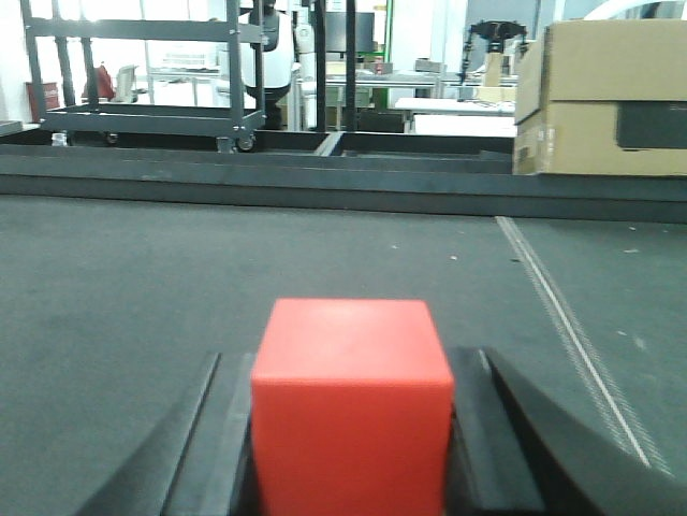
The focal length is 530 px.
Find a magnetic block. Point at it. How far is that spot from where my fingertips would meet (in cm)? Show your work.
Where the fingertips would meet: pixel (343, 373), depth ≈ 12.0 cm
Magnetic block: pixel (351, 413), depth ≈ 8.5 cm
Forward = object depth - fingertip depth = 8.5 - 12.0 = -3.5 cm
Right of the fingertips ≈ 0.1 cm
Down from the fingertips ≈ -0.2 cm
Total distance = √(forward² + right² + down²) = √((-3.5)² + 0.1² + (-0.2)²) = 3.5 cm
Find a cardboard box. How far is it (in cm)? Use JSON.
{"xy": [601, 102], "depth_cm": 89.1}
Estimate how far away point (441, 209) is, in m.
0.98
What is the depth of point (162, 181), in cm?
102.5
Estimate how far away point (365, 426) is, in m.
0.09
